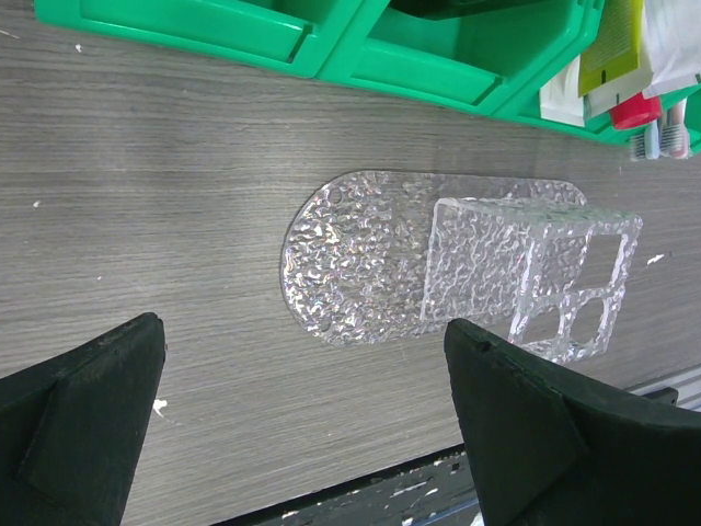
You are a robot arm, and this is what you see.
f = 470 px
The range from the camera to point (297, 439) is 12.8 inches.
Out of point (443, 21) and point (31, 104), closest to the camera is point (31, 104).
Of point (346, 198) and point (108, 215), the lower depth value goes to point (108, 215).
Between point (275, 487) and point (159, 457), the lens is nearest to point (159, 457).
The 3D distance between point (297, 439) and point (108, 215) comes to 7.7 inches.
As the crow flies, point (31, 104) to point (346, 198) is 6.8 inches.
